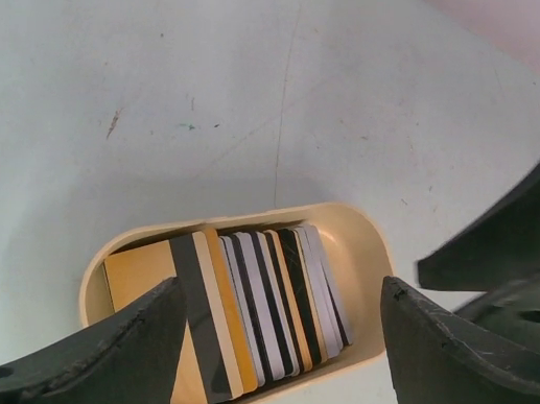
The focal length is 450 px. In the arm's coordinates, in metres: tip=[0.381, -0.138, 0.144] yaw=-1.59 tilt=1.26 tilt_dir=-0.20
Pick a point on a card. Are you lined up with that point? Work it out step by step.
Card: at (225, 239)
Spot straight below the gripper: (199, 323)
Offset right in the image ≈ 0.016 m
Offset up in the image ≈ 0.050 m
Image right, in the arm's axes = (cos(yaw), sin(yaw)) = (cos(-1.59), sin(-1.59)) = (-0.019, -1.000)
Image up, in the arm's axes = (-sin(yaw), cos(yaw)) = (1.000, -0.019)
Move = offset right · image right + offset up · image up = 0.016 · (-0.019, -1.000) + 0.050 · (1.000, -0.019) = (0.050, -0.017) m
Target = tip + move = (0.381, -0.138) + (0.050, -0.017) = (0.431, -0.155) m
Length of the move = √(0.050² + (-0.017)²) = 0.053 m
Lined up (within 0.02 m)? 0.053 ≥ 0.02, so no
